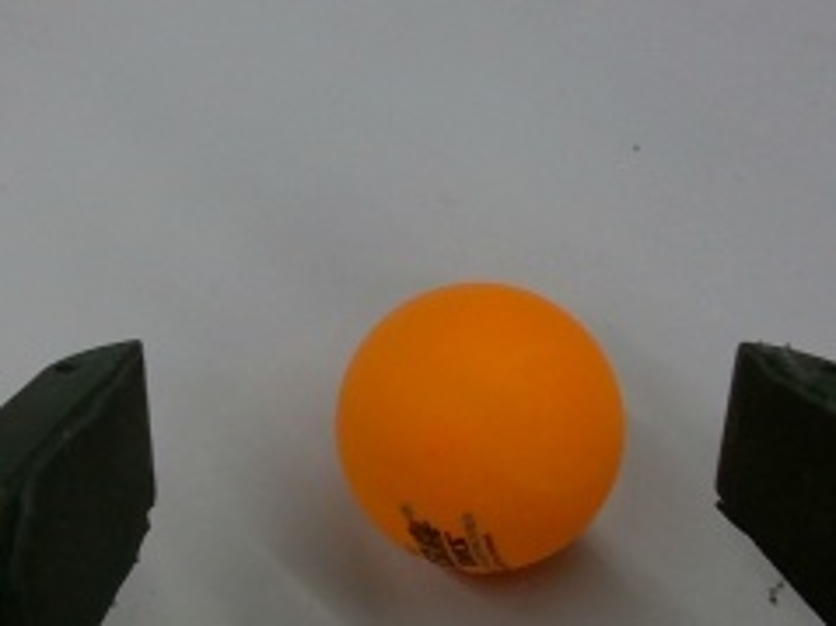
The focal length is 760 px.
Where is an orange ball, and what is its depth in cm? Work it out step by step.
Position in the image: (480, 400)
Edge pixels: (360, 346), (599, 505)
Apparent size = √((599 - 360)² + (505 - 346)²) = 287 px
Real size ≈ 3.7 cm
Distance = focal length × real size / apparent size = 760 × 3.7 / 287 = 9.8 cm
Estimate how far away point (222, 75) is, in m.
0.170
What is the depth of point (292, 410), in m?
0.131
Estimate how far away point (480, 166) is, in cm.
16.0
